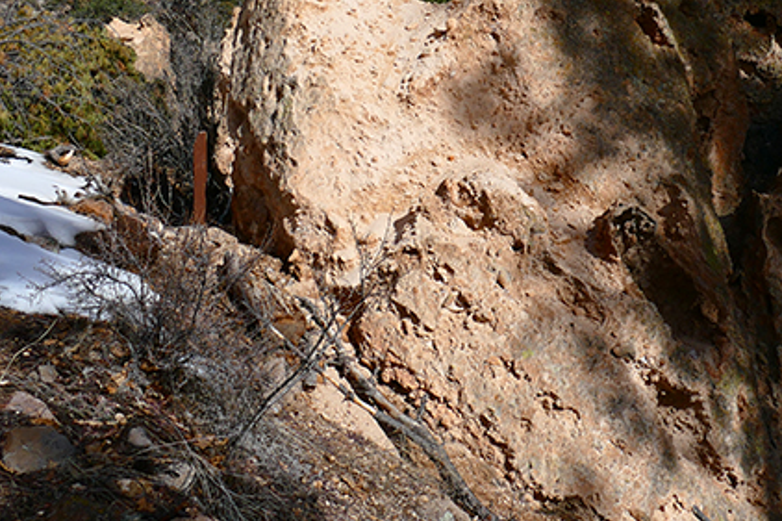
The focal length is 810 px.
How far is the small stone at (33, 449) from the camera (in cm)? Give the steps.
Endpoints: (2, 452), (73, 447)
Actual size ≈ 22.0 cm
Apparent size = √((73 − 2)² + (452 − 447)²) = 71 px
Distance = focal length × actual size / apparent size = 810 × 22.0 / 71 = 251.0 cm
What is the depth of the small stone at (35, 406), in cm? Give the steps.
Endpoints: (10, 399), (57, 420)
Actual size ≈ 17.3 cm
Apparent size = √((57 − 10)² + (420 − 399)²) = 51 px
Distance = focal length × actual size / apparent size = 810 × 17.3 / 51 = 274.8 cm
